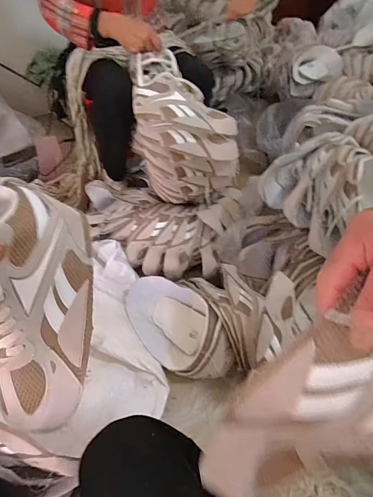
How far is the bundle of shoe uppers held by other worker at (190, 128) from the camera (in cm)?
81.3
